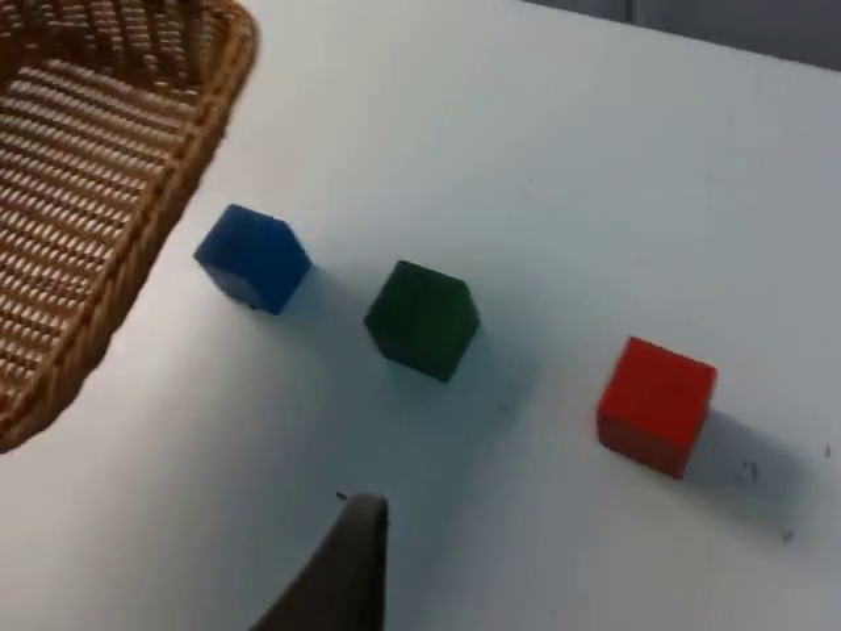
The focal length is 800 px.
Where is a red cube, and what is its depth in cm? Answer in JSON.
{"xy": [655, 400], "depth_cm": 43.2}
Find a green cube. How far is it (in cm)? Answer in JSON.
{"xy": [422, 321], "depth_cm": 48.4}
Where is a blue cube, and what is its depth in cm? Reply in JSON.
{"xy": [252, 255], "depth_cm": 53.1}
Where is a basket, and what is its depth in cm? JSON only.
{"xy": [118, 88], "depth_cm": 51.4}
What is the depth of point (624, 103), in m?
0.599
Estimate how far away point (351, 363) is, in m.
0.541
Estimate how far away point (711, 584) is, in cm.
43.1
